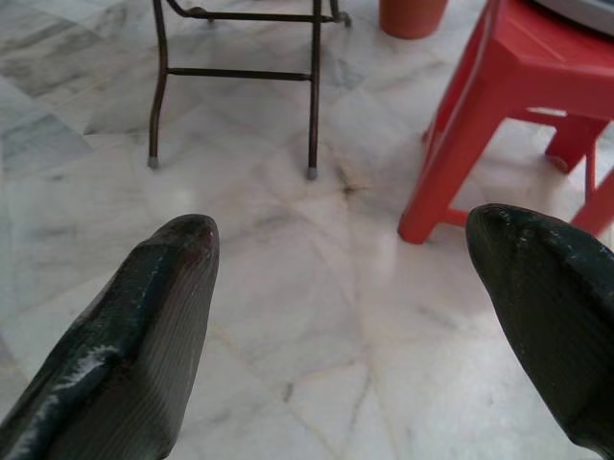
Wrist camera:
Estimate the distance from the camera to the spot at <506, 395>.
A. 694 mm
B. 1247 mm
A.
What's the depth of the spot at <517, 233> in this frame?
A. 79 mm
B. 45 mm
A.
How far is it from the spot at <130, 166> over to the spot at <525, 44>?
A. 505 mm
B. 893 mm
B.
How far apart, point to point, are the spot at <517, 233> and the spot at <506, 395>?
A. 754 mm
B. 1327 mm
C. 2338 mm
A.
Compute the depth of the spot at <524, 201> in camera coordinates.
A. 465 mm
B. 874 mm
B.
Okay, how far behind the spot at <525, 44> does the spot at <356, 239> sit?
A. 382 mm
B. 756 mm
A.
